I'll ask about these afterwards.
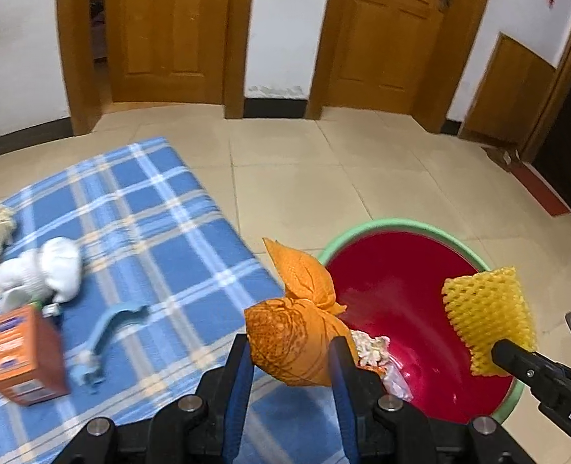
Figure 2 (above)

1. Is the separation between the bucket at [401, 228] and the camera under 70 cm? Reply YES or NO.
YES
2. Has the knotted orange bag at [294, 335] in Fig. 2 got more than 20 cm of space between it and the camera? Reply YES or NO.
NO
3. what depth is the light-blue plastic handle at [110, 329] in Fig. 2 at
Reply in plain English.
The light-blue plastic handle at [110, 329] in Fig. 2 appears at a camera distance of 18.4 cm.
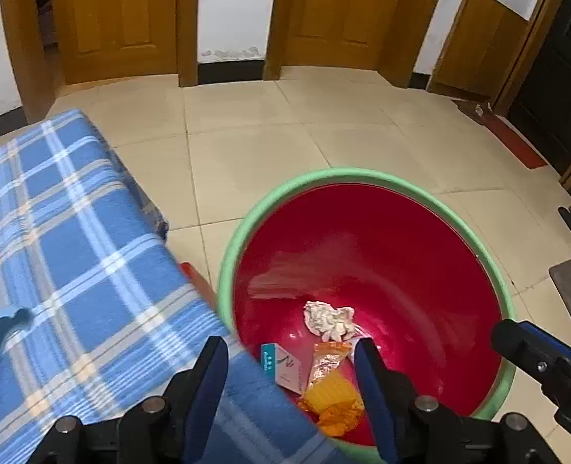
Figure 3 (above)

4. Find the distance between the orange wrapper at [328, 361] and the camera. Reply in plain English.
The estimated depth of the orange wrapper at [328, 361] from the camera is 38.7 cm.
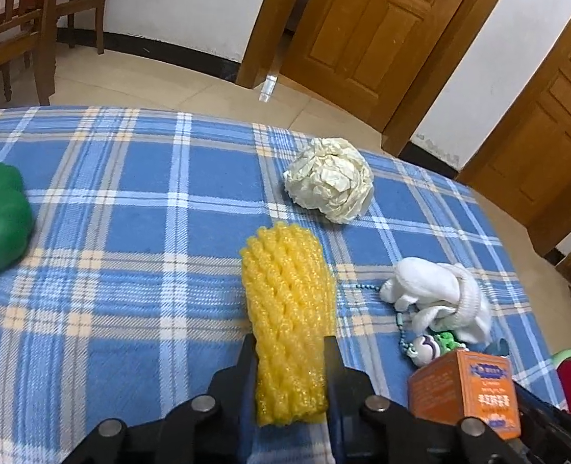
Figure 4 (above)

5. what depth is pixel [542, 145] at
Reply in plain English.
Along the camera's viewing axis, pixel [542, 145] is 143.9 cm out.
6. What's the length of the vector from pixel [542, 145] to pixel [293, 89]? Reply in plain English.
The actual distance between pixel [542, 145] and pixel [293, 89] is close to 162.1 cm.
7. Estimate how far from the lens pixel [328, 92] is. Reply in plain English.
The depth of pixel [328, 92] is 181.0 cm.
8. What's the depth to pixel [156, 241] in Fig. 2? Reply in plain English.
The distance from the camera to pixel [156, 241] in Fig. 2 is 25.3 cm.
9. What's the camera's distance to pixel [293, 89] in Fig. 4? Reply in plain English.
Measured from the camera, pixel [293, 89] in Fig. 4 is 179.1 cm away.
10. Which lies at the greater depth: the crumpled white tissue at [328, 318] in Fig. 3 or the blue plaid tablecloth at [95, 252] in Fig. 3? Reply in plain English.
In terms of distance to the camera, between the crumpled white tissue at [328, 318] in Fig. 3 and the blue plaid tablecloth at [95, 252] in Fig. 3 the larger belongs to the crumpled white tissue.
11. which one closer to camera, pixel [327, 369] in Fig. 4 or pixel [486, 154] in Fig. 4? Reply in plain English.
Measured from the camera, the closer of pixel [327, 369] in Fig. 4 and pixel [486, 154] in Fig. 4 is pixel [327, 369] in Fig. 4.
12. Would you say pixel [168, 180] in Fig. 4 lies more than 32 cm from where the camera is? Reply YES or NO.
NO
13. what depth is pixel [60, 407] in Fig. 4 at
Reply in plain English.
Pixel [60, 407] in Fig. 4 lies at roughly 9.4 cm from the camera.
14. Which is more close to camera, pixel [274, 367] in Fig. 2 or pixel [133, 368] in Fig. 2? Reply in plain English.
Of pixel [274, 367] in Fig. 2 and pixel [133, 368] in Fig. 2, the camera is closer to pixel [274, 367] in Fig. 2.
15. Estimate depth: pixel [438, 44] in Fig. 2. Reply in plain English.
Along the camera's viewing axis, pixel [438, 44] in Fig. 2 is 164.7 cm out.
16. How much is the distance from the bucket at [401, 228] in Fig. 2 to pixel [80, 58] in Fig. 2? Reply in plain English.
From the bucket at [401, 228] in Fig. 2 to pixel [80, 58] in Fig. 2 it is 175.4 cm.
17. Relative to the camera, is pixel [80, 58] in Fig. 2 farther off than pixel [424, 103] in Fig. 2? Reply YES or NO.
NO
